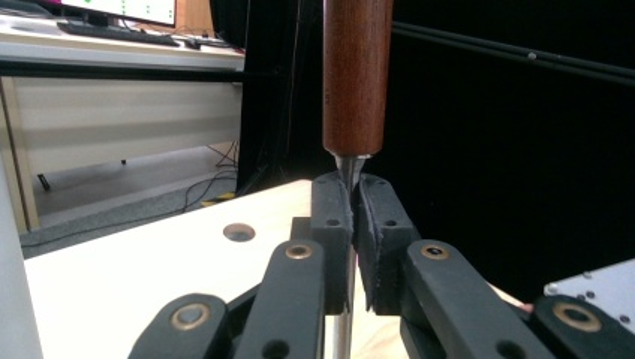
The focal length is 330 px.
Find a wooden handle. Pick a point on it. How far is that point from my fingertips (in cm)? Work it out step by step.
Where the fingertips would meet: pixel (345, 201), depth ≈ 11.4 cm
Wooden handle: pixel (358, 20), depth ≈ 8.3 cm
Ahead = object depth − fingertip depth = 8.3 − 11.4 = -3.1 cm
Right of the fingertips ≈ 0.1 cm
Down from the fingertips ≈ -4.9 cm
Straight-line distance = √(ahead² + right² + down²) = √((-3.1)² + 0.1² + (-4.9)²) = 5.8 cm
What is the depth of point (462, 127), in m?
1.138
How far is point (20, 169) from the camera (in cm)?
111.7
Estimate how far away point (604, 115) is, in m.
0.917
